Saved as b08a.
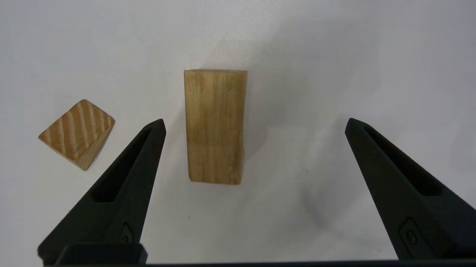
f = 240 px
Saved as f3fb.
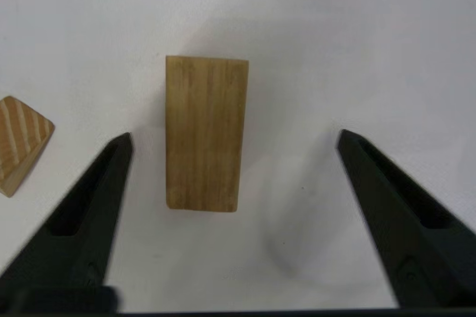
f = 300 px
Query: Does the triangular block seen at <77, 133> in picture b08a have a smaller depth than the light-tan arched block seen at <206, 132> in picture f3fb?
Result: no
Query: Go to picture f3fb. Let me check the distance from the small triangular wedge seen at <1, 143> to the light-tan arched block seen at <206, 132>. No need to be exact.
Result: 4 inches
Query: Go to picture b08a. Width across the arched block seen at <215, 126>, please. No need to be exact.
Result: 1 inch
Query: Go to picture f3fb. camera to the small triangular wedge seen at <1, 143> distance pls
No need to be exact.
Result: 5 inches
